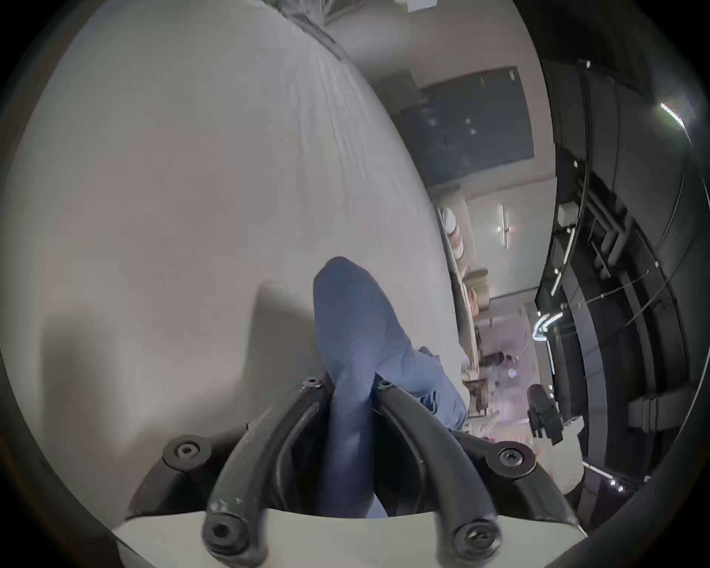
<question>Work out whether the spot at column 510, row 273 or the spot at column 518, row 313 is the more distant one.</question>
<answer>the spot at column 518, row 313</answer>
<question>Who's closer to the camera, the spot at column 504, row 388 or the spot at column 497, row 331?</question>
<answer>the spot at column 504, row 388</answer>
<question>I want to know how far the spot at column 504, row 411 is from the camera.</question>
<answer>roughly 4.62 metres</answer>
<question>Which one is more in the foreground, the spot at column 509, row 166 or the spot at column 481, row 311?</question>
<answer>the spot at column 509, row 166</answer>
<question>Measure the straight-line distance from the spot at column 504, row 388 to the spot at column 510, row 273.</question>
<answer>roughly 3.63 metres</answer>
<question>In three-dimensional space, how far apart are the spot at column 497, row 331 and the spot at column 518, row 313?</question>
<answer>roughly 0.92 metres</answer>
